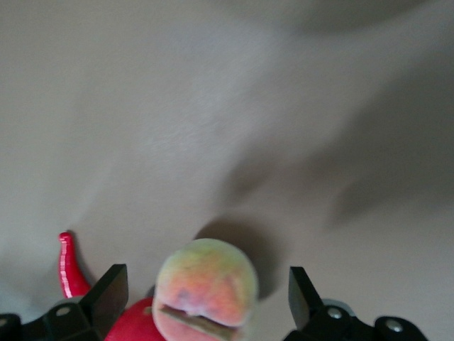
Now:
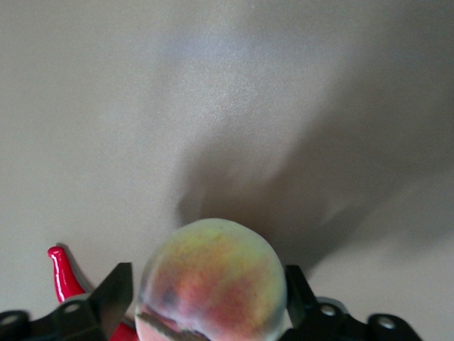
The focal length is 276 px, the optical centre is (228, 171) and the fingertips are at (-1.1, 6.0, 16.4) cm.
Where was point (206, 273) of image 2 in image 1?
[206, 275]
